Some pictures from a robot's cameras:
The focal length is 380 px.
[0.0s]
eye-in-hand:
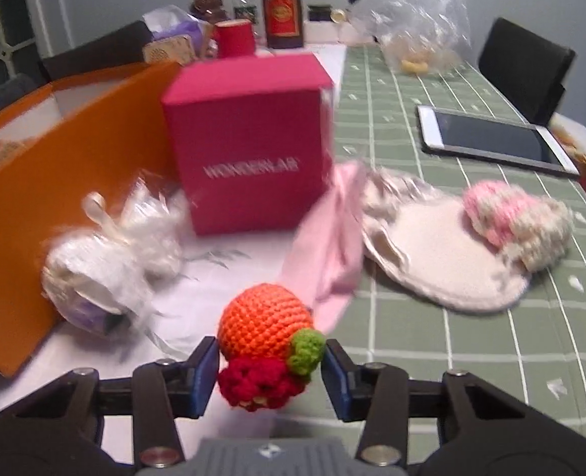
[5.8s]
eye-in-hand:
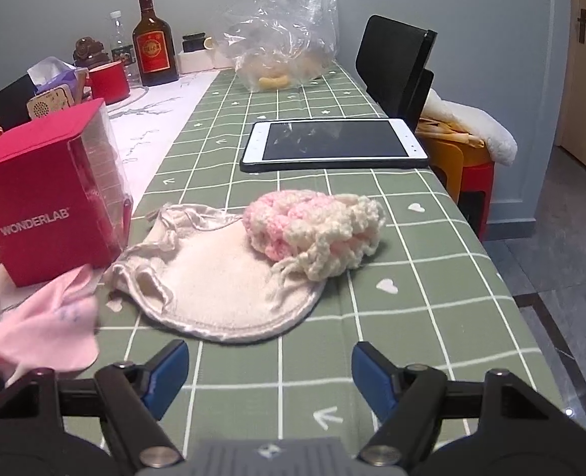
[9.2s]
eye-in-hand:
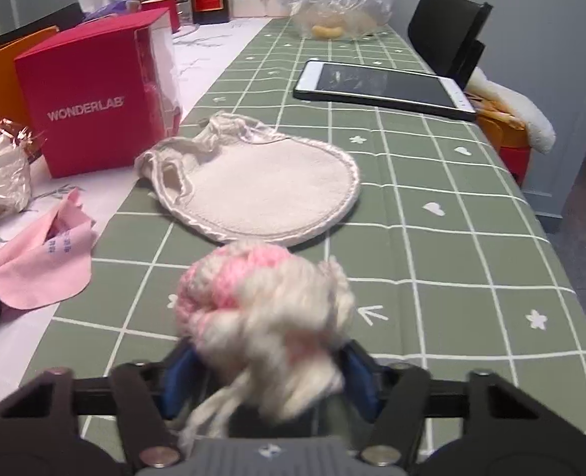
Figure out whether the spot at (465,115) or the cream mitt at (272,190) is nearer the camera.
The cream mitt at (272,190)

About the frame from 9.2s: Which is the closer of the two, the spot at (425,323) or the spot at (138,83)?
The spot at (425,323)

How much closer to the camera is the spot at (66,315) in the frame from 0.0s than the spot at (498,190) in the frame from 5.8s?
111.8 cm

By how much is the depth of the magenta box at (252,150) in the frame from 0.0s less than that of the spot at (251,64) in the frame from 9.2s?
25.0 cm

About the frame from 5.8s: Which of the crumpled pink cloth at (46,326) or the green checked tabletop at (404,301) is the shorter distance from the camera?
The crumpled pink cloth

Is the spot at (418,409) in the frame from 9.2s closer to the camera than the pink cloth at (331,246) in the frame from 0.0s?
Yes

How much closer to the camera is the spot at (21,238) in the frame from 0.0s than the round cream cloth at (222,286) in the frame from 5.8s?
6.2 cm

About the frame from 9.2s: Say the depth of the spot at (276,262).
Around 13.3 cm

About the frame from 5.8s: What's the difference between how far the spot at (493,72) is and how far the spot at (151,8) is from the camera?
Around 29.6 cm

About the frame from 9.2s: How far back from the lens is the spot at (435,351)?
Around 16.8 cm

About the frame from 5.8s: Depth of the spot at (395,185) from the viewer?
Around 36.5 cm

